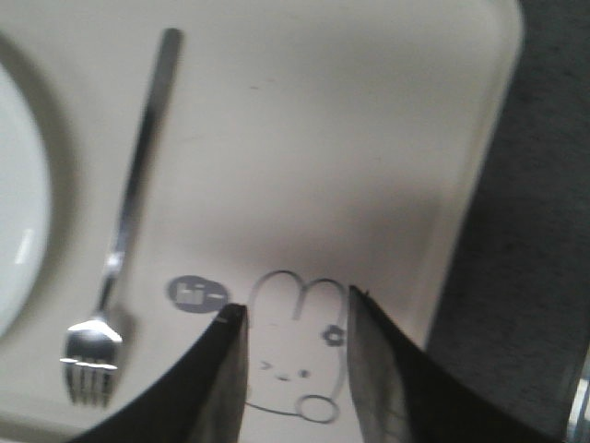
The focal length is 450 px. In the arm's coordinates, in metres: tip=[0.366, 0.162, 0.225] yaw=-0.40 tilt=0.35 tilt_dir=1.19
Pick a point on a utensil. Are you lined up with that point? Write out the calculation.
Utensil: pixel (93, 343)
Spot straight below the gripper: (303, 274)
Error right in the picture ≈ -0.096 m
Error up in the picture ≈ -0.027 m
Picture right, in the arm's axes = (cos(yaw), sin(yaw)) = (cos(-0.40), sin(-0.40)) = (0.921, -0.389)
Picture up, in the arm's axes = (-sin(yaw), cos(yaw)) = (0.389, 0.921)
Move = error right × picture right + error up × picture up = -0.096 × (0.921, -0.389) + (-0.027) × (0.389, 0.921) = (-0.099, 0.012) m
New position = tip + move = (0.366, 0.162) + (-0.099, 0.012) = (0.267, 0.174) m
Length of the move = √((-0.099)² + 0.012²) = 0.100 m
Lined up (within 0.02 m)? 0.100 ≥ 0.02, so no
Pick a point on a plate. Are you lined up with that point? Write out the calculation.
Plate: pixel (25, 193)
Spot straight below the gripper: (303, 274)
Error right in the picture ≈ -0.127 m
Error up in the picture ≈ 0.043 m
Picture right, in the arm's axes = (cos(yaw), sin(yaw)) = (cos(-0.40), sin(-0.40)) = (0.921, -0.389)
Picture up, in the arm's axes = (-sin(yaw), cos(yaw)) = (0.389, 0.921)
Move = error right × picture right + error up × picture up = -0.127 × (0.921, -0.389) + 0.043 × (0.389, 0.921) = (-0.100, 0.089) m
New position = tip + move = (0.366, 0.162) + (-0.100, 0.089) = (0.266, 0.251) m
Length of the move = √((-0.100)² + 0.089²) = 0.134 m
Lined up (within 0.02 m)? 0.134 ≥ 0.02, so no
